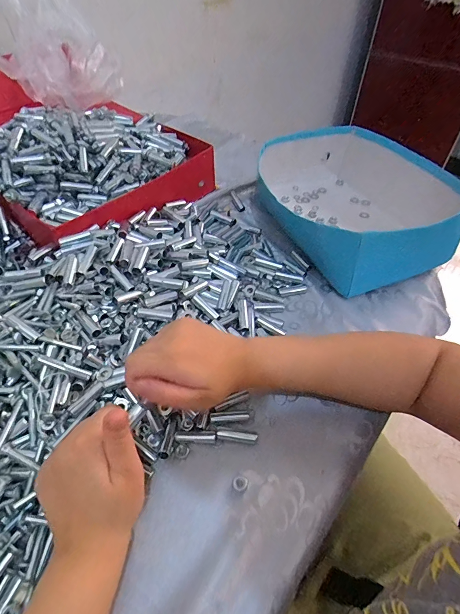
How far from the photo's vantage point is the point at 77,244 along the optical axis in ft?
1.438

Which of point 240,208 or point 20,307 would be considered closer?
point 20,307

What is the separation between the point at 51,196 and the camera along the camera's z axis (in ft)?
1.650

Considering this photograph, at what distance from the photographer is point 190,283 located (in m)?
0.432

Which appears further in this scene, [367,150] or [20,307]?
[367,150]

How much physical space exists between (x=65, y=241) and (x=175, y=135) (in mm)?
299

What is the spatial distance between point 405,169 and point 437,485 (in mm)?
931

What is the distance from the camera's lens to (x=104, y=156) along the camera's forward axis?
50.5 cm

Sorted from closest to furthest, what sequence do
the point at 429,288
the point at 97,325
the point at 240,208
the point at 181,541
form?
the point at 181,541
the point at 97,325
the point at 429,288
the point at 240,208

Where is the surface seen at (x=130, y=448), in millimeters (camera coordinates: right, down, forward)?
(-72, 102, 252)

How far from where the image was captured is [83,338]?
0.368m

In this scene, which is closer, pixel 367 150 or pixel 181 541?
pixel 181 541

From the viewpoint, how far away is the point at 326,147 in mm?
636

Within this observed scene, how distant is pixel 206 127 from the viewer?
0.800 m

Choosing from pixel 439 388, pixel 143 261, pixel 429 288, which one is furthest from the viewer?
pixel 429 288

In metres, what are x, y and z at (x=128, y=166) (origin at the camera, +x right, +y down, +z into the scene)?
(-0.149, -0.207, 0.511)

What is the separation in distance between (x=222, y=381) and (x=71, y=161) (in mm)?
411

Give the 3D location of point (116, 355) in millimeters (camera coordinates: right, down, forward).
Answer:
(-121, 51, 370)

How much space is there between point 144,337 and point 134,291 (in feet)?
0.188

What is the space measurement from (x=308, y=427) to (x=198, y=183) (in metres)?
0.433

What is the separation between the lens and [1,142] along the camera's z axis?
1.580 feet

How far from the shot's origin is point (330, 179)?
0.657 metres

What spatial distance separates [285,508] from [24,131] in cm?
57.3
